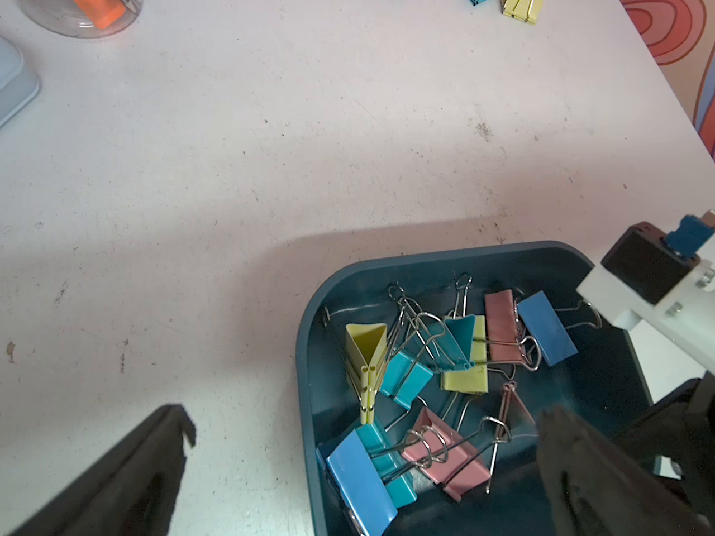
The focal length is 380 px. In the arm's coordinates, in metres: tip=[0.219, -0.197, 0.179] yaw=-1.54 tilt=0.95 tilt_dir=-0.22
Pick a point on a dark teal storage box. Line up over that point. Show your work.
Dark teal storage box: at (500, 523)
Where the gripper would land: (270, 414)
Gap right in the image: about 0.141 m
Gap up in the image: about -0.057 m
Image right, in the arm's axes = (cos(yaw), sin(yaw)) = (cos(-1.54), sin(-1.54)) = (0.031, -1.000)
Image up, in the arm's axes = (-sin(yaw), cos(yaw)) = (1.000, 0.031)
Move = gap right * image right + gap up * image up = 0.141 * (0.031, -1.000) + (-0.057) * (1.000, 0.031) = (-0.053, -0.143) m
New position = tip + move = (0.219, -0.197) + (-0.053, -0.143) = (0.166, -0.340) m
Length of the move = sqrt((-0.053)^2 + (-0.143)^2) = 0.153 m
Already lined up (within 0.02 m)? 0.153 >= 0.02, so no
